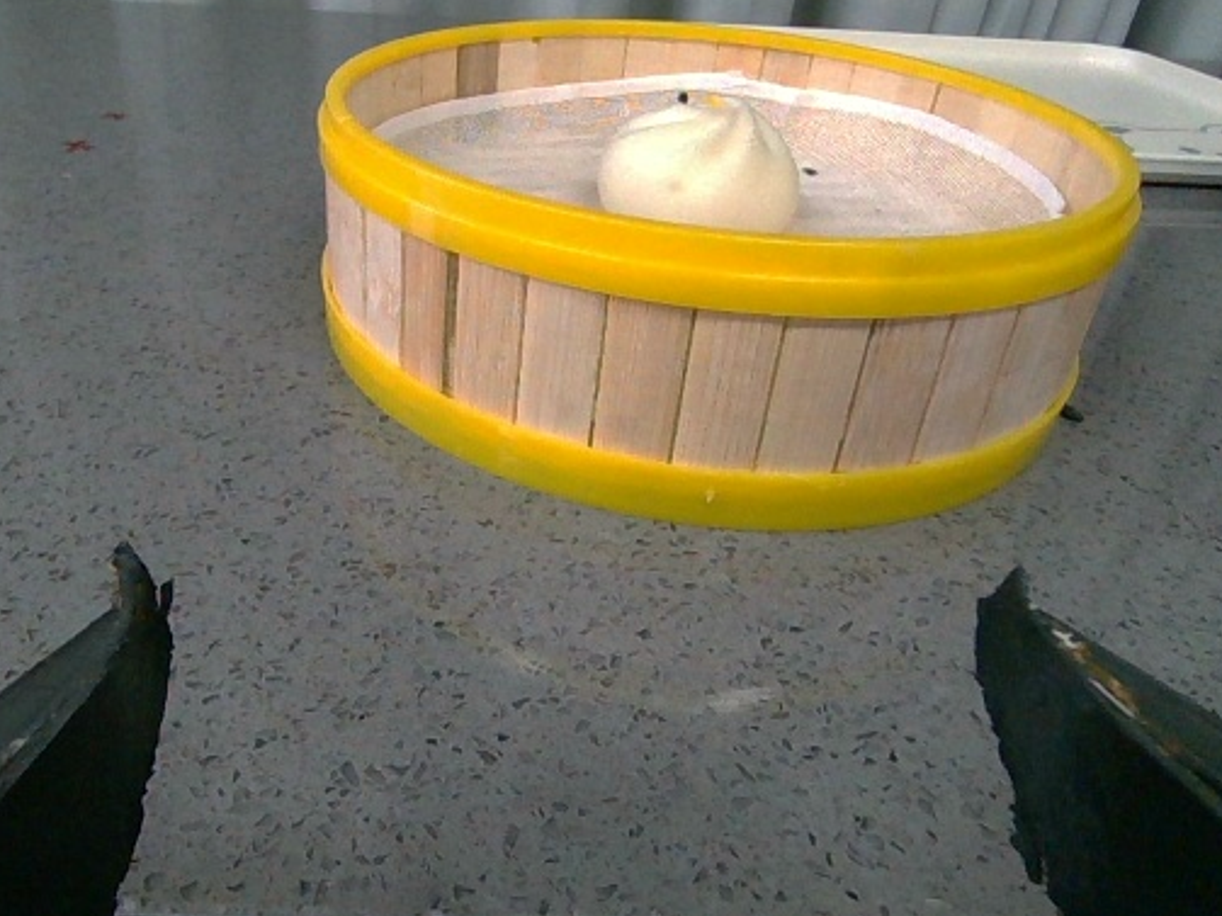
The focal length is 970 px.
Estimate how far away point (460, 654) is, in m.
0.180
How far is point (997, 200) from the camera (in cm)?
29.7
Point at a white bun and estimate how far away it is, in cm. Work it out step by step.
Position in the image: (700, 164)
Edges: (609, 145), (801, 173)
Span in the image = √((801 - 609)² + (173 - 145)²) = 194 px
Real span ≈ 5.5 cm
Depth = focal length × real span / span in the image = 970 × 5.5 / 194 = 27.5 cm
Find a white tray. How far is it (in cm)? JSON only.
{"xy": [1160, 93], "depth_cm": 61.2}
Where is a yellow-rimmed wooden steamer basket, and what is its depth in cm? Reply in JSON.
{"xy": [720, 360], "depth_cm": 19.3}
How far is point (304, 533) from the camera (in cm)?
20.7
